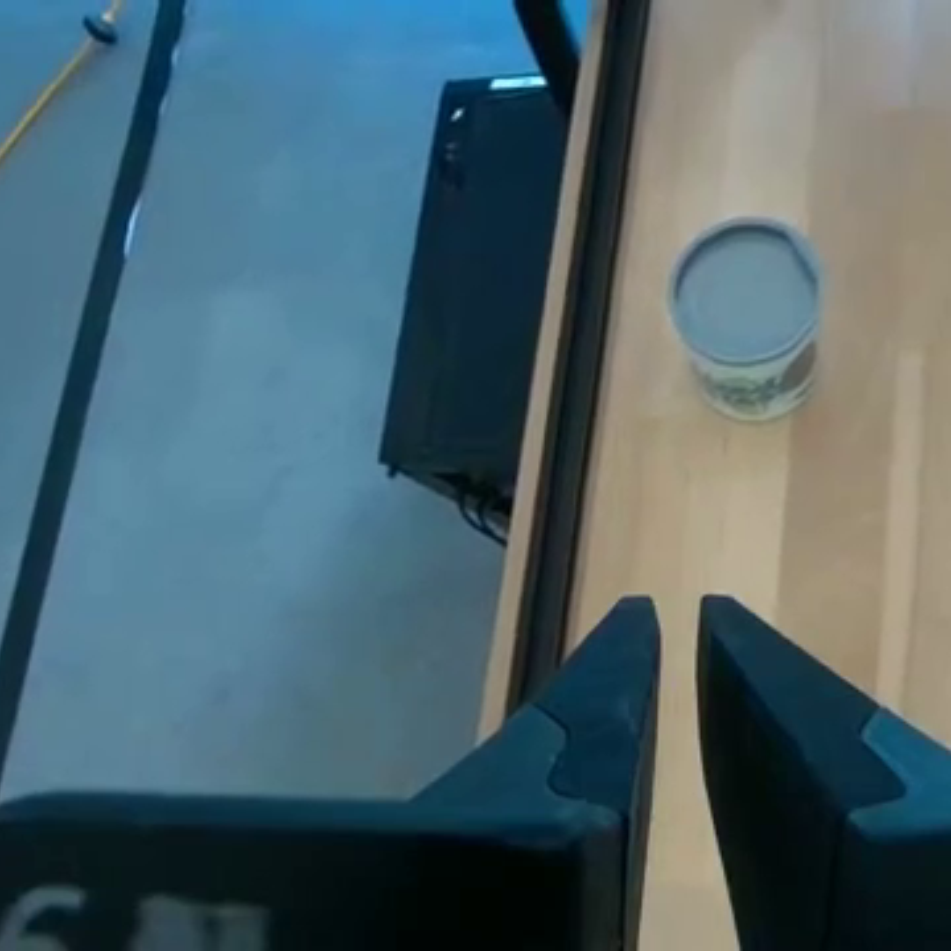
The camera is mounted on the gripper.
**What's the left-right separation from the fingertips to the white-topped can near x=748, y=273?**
0.054 m right, approximately.

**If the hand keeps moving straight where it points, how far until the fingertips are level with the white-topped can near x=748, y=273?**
Estimated 0.273 m.

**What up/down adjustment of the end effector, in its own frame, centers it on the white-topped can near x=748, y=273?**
You need 0.016 m up.

